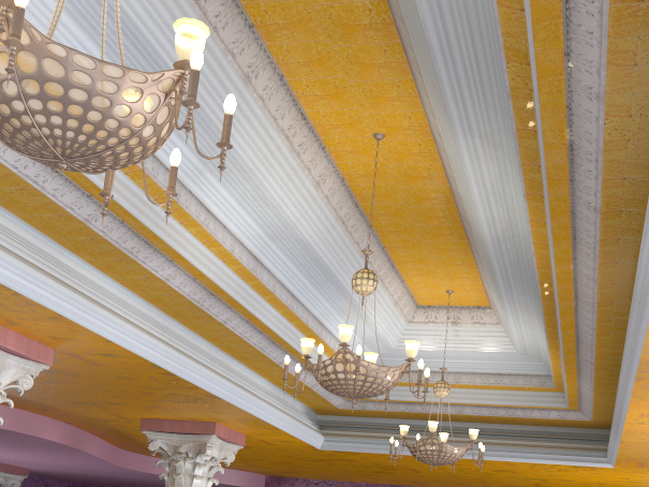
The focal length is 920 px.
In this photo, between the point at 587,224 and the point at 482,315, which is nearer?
the point at 587,224

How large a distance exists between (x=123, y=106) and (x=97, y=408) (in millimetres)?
8679

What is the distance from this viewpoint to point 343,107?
277 inches

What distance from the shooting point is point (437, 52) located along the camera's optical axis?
5315 mm

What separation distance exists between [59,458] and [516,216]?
415 inches

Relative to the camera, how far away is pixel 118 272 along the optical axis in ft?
24.6

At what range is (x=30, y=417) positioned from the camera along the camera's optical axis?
12.0 metres

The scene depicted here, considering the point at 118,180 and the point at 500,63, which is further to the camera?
the point at 118,180

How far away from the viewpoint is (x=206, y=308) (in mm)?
8342

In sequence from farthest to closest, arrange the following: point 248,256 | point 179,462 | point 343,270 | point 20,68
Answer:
1. point 179,462
2. point 343,270
3. point 248,256
4. point 20,68

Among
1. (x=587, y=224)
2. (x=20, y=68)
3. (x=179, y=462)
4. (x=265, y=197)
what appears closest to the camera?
(x=20, y=68)

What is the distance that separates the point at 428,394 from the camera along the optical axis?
1210 centimetres

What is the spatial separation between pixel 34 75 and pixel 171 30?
9.22 feet

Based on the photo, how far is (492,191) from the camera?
6942 mm

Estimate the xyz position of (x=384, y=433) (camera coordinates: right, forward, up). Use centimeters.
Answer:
(85, 1271, -266)

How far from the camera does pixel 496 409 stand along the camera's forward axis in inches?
472

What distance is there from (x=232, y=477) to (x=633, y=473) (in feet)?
25.9

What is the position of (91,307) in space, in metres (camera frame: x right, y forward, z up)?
(-1.75, 6.91, -0.48)

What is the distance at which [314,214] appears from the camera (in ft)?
26.7

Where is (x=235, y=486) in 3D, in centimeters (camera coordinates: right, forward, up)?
(-173, 1733, -468)

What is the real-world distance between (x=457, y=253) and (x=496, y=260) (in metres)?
1.39

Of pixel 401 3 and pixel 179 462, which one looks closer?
pixel 401 3

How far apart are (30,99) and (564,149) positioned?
2992 millimetres
